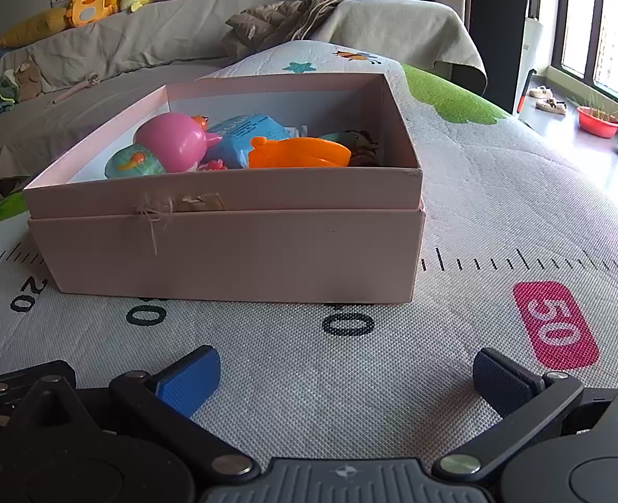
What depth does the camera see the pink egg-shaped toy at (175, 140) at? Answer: 205 millimetres
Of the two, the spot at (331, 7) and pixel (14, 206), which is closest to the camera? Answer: Pixel (14, 206)
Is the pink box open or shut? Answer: Open at the top
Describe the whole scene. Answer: A pink box holding small colorful toys sits on a pale quilted surface printed with numbers and ruler marks. Behind it is a sofa with a light cover and some items lying on it, and a bright window is at the right. The two fingers of a gripper with blue pads reach in from the bottom of the view.
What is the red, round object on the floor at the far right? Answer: It looks like a red plastic basin or bowl.
